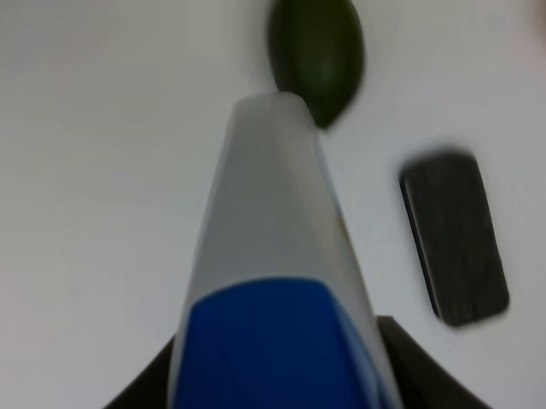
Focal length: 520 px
### Estimate depth: the spot at (529, 219). (Unit: centimetres)
~37.1 cm.

### How far away from the viewer does the spot at (91, 192) sit? (Unit: centimetres)
~34.4 cm.

### What's the z-distance of the spot at (401, 19) from the camera? (Unit: centimetres)
~34.0 cm.

